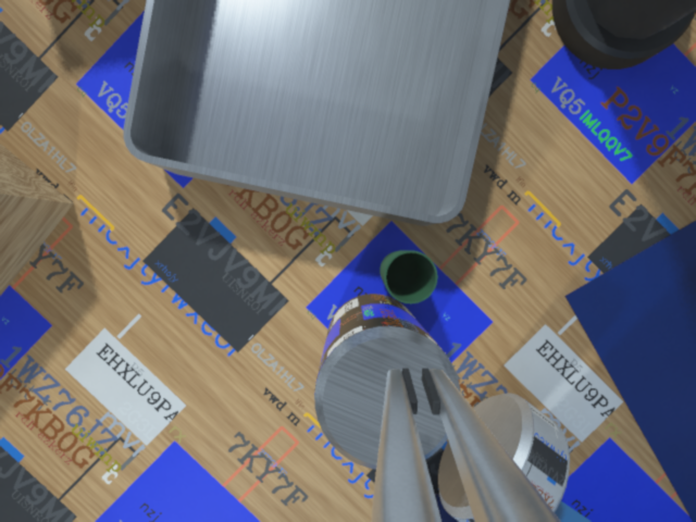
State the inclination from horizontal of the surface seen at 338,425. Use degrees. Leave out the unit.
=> 0
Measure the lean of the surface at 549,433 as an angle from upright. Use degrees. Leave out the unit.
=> 29
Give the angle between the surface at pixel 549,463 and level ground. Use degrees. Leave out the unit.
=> 35
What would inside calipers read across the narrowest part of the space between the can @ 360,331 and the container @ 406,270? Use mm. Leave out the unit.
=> 4
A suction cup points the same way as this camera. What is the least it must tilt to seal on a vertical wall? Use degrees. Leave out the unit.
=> 87
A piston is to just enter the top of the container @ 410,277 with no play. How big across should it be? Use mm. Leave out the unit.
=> 29
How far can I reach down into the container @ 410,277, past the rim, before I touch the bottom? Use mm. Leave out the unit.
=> 51
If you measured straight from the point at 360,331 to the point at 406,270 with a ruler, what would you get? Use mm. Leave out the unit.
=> 119
